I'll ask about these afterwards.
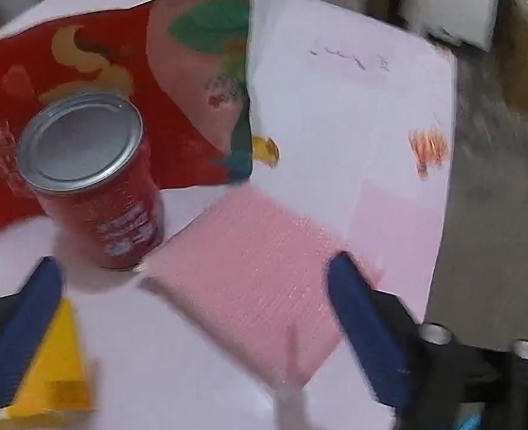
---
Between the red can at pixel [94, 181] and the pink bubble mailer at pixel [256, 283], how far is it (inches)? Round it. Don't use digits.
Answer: Three inches
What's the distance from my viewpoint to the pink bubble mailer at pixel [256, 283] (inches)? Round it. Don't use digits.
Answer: Seven inches
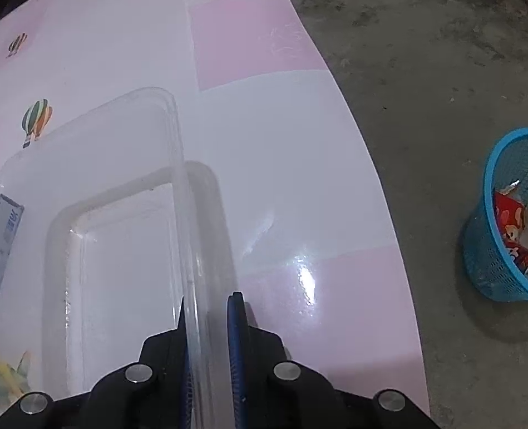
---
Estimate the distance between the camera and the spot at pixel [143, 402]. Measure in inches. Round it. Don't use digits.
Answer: Three inches
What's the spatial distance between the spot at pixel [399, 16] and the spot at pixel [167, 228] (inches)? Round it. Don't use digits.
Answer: Thirty-seven inches
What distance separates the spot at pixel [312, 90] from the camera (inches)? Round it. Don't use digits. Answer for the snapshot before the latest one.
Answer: Twelve inches
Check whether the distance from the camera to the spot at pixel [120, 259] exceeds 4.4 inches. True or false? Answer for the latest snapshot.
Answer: True
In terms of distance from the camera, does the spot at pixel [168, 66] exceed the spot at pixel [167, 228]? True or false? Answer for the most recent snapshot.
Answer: True
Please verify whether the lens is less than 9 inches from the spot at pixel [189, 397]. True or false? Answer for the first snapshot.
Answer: True
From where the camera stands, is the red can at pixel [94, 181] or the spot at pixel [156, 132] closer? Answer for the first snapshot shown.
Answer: The red can at pixel [94, 181]
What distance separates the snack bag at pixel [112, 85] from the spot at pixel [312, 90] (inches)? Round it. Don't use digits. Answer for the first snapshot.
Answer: Eight inches
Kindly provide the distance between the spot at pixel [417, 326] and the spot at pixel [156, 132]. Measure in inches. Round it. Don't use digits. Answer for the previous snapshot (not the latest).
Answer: Seven inches
